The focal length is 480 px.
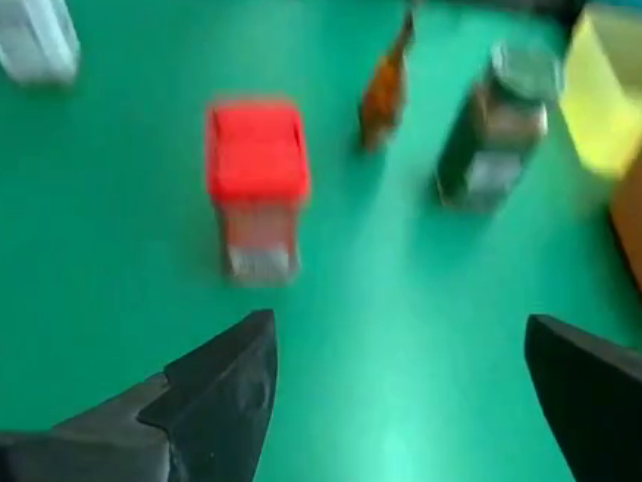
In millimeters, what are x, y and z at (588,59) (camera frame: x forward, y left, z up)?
(363, -214, 146)

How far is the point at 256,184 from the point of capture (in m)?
0.218

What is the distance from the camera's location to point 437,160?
1.177ft

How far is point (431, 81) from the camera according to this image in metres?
0.414

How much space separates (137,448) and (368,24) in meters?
0.465

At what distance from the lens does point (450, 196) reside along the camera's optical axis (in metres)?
0.321

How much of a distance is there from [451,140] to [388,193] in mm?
56

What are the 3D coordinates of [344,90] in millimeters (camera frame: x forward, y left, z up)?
(393, -20, 124)

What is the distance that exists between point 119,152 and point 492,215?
26.1cm

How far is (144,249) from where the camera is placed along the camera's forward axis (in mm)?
290

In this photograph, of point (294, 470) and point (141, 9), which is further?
point (141, 9)

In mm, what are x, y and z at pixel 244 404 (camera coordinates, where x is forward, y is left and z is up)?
(82, 13, -28)

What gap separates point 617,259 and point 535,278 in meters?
0.072

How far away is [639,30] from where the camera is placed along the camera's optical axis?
0.388m

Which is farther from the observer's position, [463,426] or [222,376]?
[463,426]

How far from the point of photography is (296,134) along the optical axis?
0.236 m

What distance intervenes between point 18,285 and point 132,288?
0.059 meters

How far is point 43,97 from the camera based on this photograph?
35.2 cm

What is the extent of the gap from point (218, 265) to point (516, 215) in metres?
0.211

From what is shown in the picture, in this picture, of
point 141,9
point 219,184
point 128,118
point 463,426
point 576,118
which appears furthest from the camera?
point 141,9

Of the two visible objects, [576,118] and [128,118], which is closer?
[128,118]

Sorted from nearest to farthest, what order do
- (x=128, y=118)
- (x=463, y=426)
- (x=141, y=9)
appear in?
(x=463, y=426) < (x=128, y=118) < (x=141, y=9)

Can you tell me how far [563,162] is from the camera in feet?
1.226
